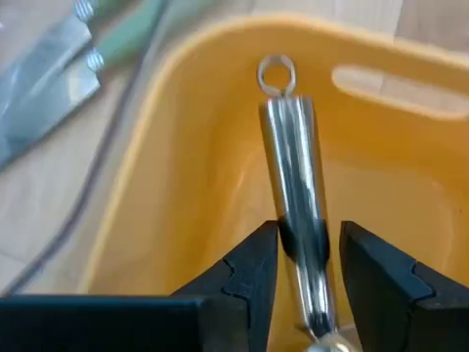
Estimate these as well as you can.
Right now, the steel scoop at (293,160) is 2.8 centimeters from the gripper tips.
